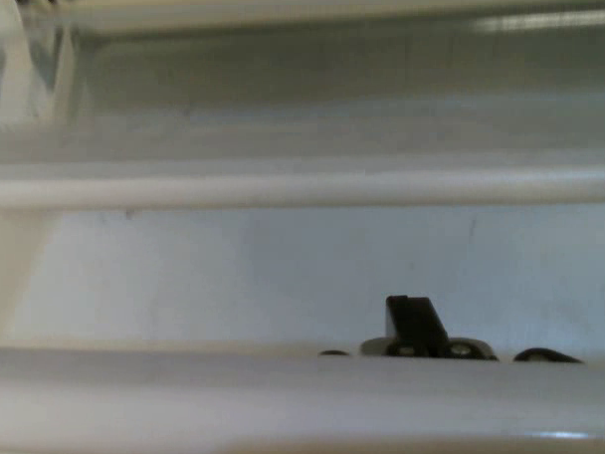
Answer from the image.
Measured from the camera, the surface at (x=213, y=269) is 31 centimetres away.
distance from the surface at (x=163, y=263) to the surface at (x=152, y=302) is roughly 2 centimetres
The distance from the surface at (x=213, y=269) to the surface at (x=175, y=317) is 3 centimetres.
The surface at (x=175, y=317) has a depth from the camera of 30 centimetres.
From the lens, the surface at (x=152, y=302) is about 30 centimetres away.
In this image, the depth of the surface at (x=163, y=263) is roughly 31 centimetres.
